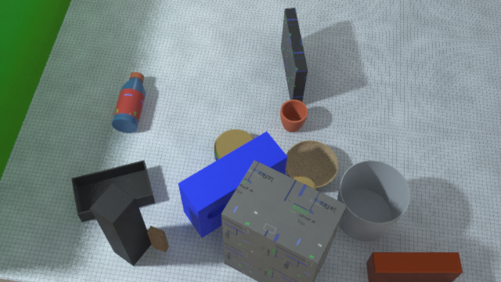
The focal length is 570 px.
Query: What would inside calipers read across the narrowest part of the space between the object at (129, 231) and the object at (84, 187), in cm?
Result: 4.3
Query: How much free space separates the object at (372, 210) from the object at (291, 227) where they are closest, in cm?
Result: 4.9
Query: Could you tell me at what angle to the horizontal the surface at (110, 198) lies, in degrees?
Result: 0
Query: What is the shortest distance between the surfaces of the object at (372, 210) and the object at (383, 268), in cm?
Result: 3.5
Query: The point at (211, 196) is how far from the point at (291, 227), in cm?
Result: 19.2
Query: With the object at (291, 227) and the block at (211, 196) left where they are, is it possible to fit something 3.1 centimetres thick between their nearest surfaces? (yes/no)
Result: No.
